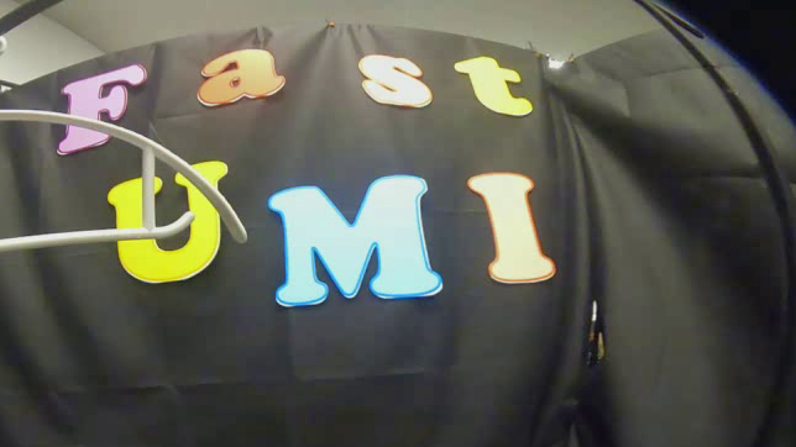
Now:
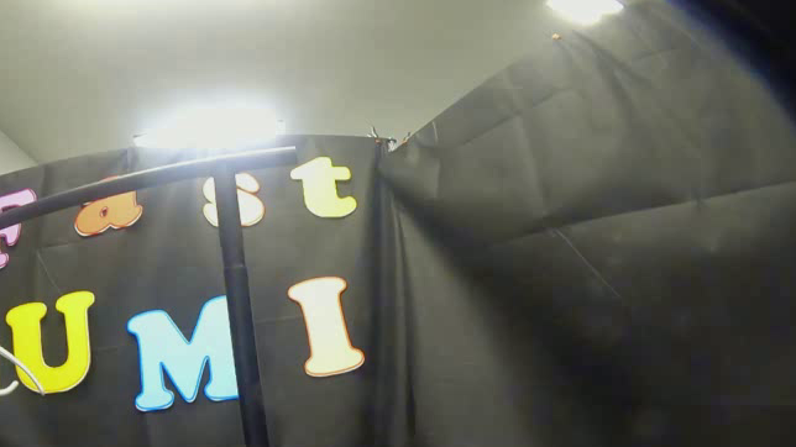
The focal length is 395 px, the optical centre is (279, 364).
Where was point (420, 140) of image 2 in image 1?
[592, 59]
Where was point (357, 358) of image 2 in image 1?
[548, 268]
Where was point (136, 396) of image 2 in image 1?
[278, 288]
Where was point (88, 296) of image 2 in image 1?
[219, 167]
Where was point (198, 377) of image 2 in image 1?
[362, 267]
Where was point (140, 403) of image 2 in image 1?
[282, 296]
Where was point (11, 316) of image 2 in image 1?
[115, 194]
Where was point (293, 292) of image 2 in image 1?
[474, 183]
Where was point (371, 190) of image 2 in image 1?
[543, 99]
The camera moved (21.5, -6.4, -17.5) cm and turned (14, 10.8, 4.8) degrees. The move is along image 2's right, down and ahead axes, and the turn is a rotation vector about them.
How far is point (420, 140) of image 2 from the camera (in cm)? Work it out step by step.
Same point in image 1: (592, 59)
Lens distortion: too large to triangulate
Depth ≈ 95.5 cm
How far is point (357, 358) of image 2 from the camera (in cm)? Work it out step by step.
Same point in image 1: (548, 268)
Lens distortion: too large to triangulate
Depth ≈ 102.4 cm
